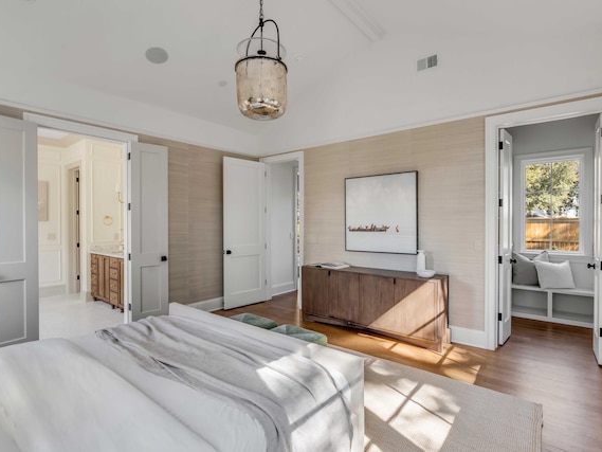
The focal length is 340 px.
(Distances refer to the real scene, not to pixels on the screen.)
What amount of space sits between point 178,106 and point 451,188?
3.70 meters

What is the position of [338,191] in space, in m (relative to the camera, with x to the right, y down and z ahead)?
(0.54, -0.50, 4.90)

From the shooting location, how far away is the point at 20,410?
142 cm

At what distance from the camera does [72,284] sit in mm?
6697

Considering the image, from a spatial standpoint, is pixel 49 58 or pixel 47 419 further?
pixel 49 58

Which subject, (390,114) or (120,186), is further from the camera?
(120,186)

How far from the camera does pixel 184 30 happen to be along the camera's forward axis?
12.1ft

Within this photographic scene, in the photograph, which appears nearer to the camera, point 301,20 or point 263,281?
point 301,20

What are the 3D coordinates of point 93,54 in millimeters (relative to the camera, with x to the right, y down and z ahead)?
(-2136, -1771, 3641)

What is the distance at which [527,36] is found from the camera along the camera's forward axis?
3.22 metres

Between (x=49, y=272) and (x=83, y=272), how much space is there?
2.46ft

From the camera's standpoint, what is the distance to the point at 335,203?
4.92 m

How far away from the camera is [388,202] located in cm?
432

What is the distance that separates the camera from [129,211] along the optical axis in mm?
4282

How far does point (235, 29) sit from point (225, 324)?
10.5 feet

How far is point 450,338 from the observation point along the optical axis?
12.4 feet

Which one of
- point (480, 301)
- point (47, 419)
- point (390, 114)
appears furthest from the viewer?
point (390, 114)

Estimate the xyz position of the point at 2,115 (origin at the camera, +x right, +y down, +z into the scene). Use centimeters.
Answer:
(-282, -104, 338)

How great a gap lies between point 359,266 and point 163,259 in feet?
8.48

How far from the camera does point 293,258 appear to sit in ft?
22.1

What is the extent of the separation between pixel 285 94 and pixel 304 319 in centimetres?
329

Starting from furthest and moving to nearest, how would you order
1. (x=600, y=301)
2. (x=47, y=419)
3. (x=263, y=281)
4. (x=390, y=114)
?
(x=263, y=281)
(x=390, y=114)
(x=600, y=301)
(x=47, y=419)

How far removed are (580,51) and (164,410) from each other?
4172 millimetres
